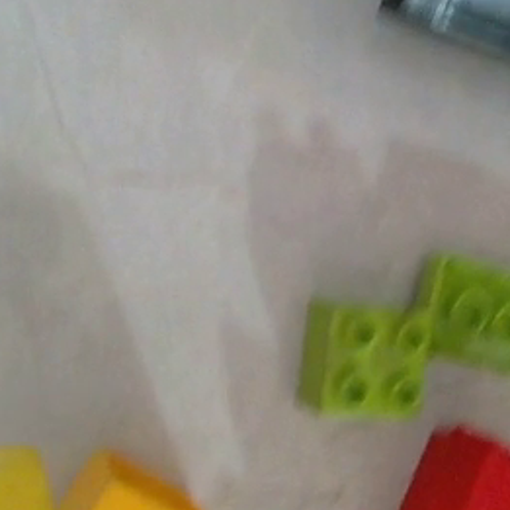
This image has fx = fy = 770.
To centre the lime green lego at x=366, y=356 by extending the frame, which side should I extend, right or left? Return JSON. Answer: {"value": "right"}
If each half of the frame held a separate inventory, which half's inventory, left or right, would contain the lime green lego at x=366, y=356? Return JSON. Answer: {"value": "right"}
